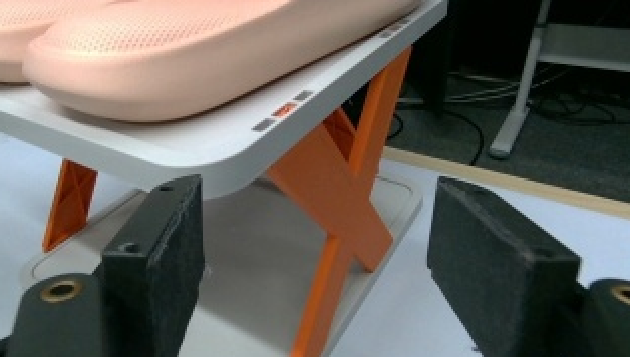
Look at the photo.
Hey, which is nearer the camera, the spot at pixel (249, 119) or the spot at pixel (31, 5)? spot at pixel (249, 119)
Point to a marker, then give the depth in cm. no marker in view
Does this frame include the shelf? (Y/N) Y
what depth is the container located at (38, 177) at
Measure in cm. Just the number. container not visible
